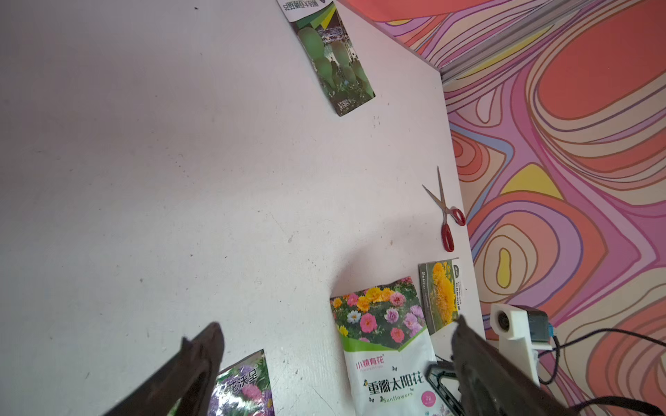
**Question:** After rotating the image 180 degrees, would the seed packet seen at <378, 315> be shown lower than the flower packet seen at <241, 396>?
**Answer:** yes

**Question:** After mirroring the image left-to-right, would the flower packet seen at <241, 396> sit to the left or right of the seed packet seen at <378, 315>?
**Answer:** right

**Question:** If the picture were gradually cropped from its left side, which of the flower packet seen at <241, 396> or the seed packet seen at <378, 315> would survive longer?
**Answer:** the seed packet

